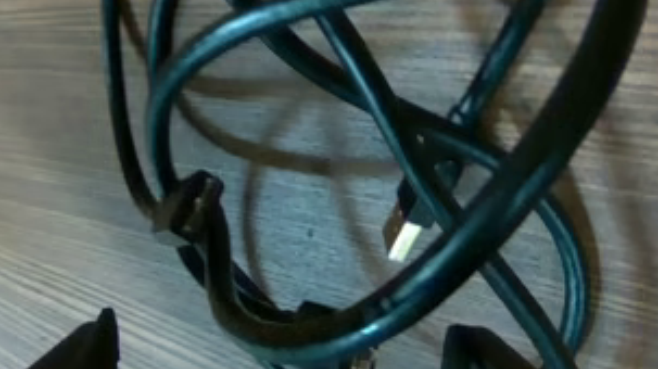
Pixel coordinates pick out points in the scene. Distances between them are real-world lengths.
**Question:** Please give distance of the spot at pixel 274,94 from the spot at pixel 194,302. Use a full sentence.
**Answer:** The distance from the spot at pixel 274,94 to the spot at pixel 194,302 is 10.8 cm.

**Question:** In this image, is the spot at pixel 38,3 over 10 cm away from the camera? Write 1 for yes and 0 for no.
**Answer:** 1

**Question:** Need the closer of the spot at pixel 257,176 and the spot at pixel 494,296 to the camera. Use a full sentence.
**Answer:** Between the spot at pixel 257,176 and the spot at pixel 494,296, the one closer to the camera is the spot at pixel 494,296.

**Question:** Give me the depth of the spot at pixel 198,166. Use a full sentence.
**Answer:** From where the picture was taken, the spot at pixel 198,166 is about 22.9 cm away.

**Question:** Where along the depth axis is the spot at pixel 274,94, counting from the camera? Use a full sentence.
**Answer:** Looking through the camera, the spot at pixel 274,94 is about 19.5 cm away.

